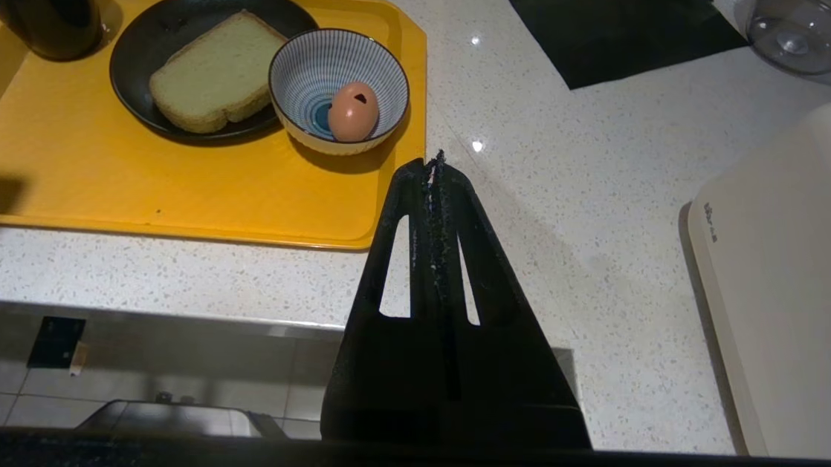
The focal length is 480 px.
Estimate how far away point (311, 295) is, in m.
0.33
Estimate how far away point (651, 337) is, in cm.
34.7
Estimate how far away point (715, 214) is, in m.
0.35
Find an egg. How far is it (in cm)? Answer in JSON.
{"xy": [354, 110], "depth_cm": 36.3}
